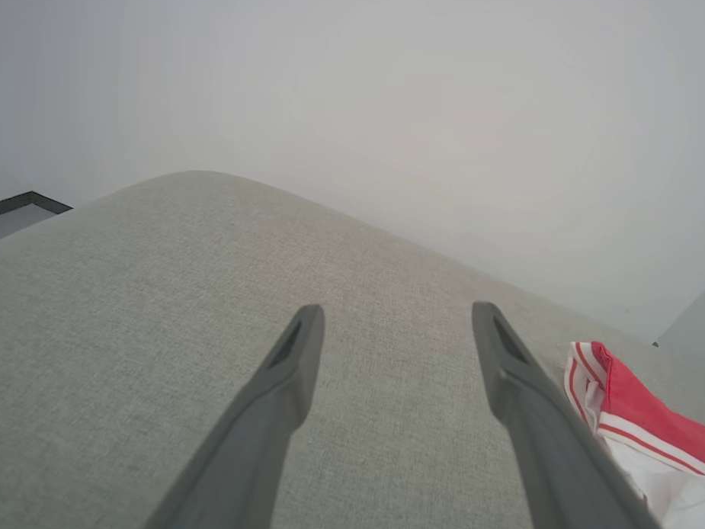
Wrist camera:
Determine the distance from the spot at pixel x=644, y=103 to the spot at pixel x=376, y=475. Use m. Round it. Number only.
0.63

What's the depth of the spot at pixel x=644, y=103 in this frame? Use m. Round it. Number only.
0.50

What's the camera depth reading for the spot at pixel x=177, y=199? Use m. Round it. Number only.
0.40

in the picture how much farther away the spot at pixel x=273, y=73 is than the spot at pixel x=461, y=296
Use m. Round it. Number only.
0.26

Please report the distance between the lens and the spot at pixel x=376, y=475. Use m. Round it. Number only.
0.21

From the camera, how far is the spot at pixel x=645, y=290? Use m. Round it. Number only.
0.64

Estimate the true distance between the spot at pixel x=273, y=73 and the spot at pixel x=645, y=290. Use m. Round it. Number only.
0.78

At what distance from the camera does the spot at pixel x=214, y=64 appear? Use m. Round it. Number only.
0.66

